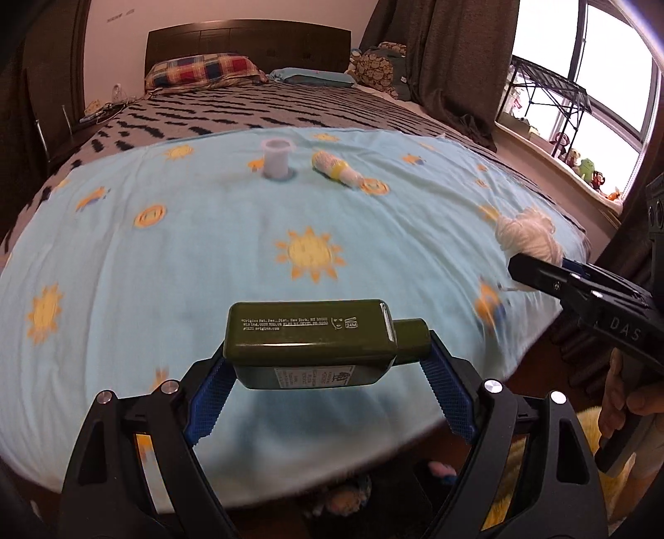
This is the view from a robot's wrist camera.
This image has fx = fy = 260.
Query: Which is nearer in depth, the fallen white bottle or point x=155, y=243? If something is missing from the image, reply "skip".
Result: Closer: point x=155, y=243
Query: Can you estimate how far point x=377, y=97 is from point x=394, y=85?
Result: About 23.8cm apart.
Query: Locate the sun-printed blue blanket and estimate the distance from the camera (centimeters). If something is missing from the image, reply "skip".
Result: x=207, y=257, 20.5cm
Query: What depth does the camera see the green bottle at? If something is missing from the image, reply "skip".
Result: Around 8.3cm.
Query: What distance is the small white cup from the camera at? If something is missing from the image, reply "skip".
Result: I'd say 30.6cm.
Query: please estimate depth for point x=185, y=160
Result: It's about 34.2cm away.
